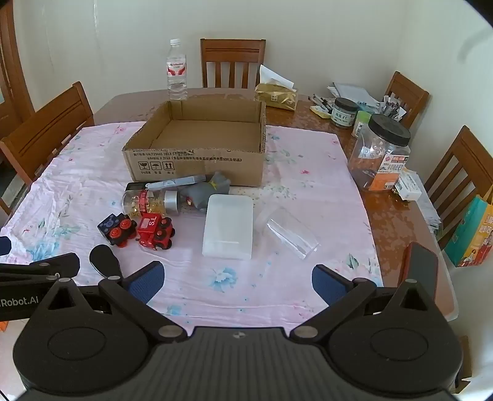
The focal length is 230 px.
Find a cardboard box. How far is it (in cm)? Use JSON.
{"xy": [190, 137], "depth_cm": 50.1}
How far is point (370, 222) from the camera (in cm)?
36.9
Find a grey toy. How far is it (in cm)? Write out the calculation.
Pixel: (197, 194)
Opposite edges: (186, 201), (230, 183)
Span in the image = sqrt((230 - 186)^2 + (201 - 183)^2) = 48 px
Actual span ≈ 7.5 cm
Distance = focal length * actual span / span in the image = 230 * 7.5 / 48 = 35.9 cm
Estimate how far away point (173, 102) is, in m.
0.522
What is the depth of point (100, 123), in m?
0.602
